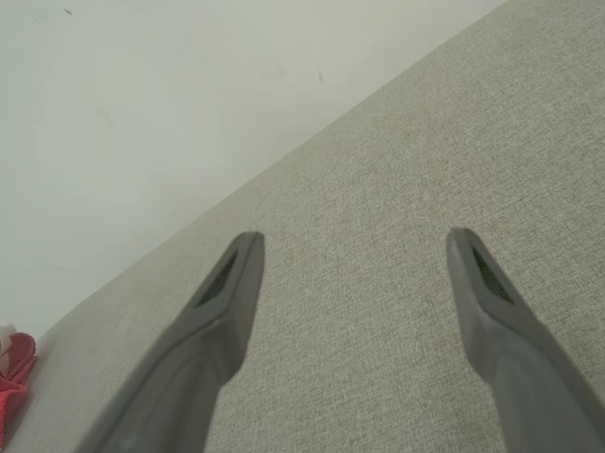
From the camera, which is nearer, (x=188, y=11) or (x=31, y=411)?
(x=31, y=411)

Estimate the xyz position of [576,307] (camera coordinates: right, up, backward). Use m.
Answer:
(0.102, -0.030, -0.156)

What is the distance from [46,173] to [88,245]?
0.138 meters

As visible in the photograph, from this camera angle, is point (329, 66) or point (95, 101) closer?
point (329, 66)

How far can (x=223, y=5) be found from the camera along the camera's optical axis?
1.800ft

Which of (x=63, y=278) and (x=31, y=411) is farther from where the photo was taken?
(x=63, y=278)

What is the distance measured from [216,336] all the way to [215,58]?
558mm

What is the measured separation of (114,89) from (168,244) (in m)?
0.250

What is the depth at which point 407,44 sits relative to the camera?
55.0 cm

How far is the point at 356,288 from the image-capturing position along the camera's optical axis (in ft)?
0.794

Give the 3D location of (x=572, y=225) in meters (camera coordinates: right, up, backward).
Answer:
(0.112, 0.001, -0.176)

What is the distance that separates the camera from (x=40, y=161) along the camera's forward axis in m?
0.708

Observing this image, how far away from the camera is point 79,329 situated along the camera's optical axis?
51.9cm

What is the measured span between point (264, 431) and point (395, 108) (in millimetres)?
252

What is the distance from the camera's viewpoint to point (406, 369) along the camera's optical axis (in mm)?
192

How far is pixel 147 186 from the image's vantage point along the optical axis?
2.352 ft

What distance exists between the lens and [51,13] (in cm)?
57.9

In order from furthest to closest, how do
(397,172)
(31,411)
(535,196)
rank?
1. (31,411)
2. (397,172)
3. (535,196)

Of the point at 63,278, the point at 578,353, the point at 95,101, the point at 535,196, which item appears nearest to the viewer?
the point at 578,353

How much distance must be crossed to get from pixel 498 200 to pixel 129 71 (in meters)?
0.537

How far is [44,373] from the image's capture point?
512mm

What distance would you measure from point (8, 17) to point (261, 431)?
1.963 feet

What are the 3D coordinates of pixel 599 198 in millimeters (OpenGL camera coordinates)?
(124, 12, -174)
